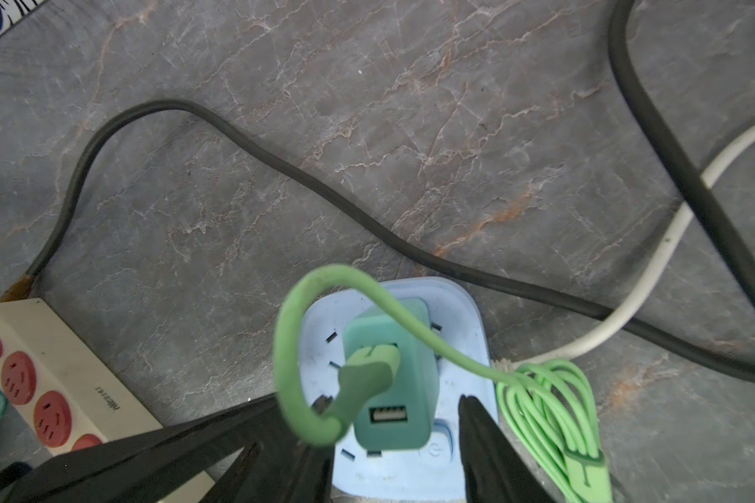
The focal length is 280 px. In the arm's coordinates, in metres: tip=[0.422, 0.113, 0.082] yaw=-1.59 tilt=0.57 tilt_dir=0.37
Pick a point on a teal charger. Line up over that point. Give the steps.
Teal charger: at (420, 382)
Spot straight below the gripper: (397, 410)
Offset right in the image ≈ 0.009 m
Offset up in the image ≈ 0.011 m
Image right, in the arm's axes = (cos(yaw), sin(yaw)) = (cos(-1.59), sin(-1.59)) = (-0.019, -1.000)
Image up, in the arm's axes = (-sin(yaw), cos(yaw)) = (1.000, -0.019)
Move = offset right × image right + offset up × image up = 0.009 × (-0.019, -1.000) + 0.011 × (1.000, -0.019) = (0.011, -0.009) m
Goal = tip + move = (0.422, 0.113) + (0.011, -0.009) = (0.433, 0.104) m
Distance to move = √(0.011² + (-0.009)²) = 0.014 m
Lined up before the move (within 0.02 m)? 0.014 < 0.02, so yes
